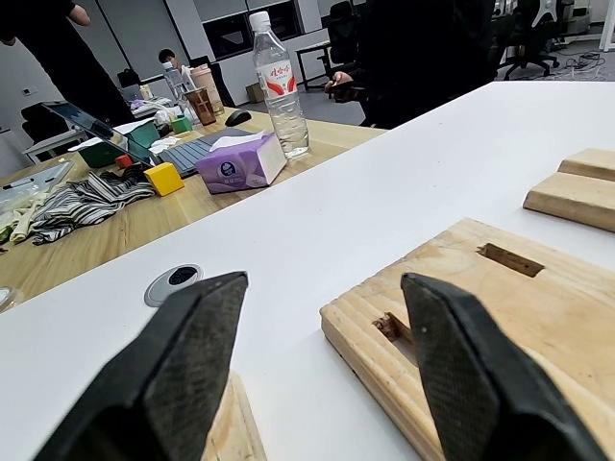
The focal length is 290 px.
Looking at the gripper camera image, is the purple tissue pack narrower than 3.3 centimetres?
No
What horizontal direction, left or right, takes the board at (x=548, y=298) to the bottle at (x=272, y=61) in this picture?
Left
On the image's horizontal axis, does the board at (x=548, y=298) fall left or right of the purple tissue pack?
Right
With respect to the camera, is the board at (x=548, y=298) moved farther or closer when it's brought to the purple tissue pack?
Farther
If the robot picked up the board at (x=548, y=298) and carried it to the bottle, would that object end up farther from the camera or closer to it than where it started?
Farther
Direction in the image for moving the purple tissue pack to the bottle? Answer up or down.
Up
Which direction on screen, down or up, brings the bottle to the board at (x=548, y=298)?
Down
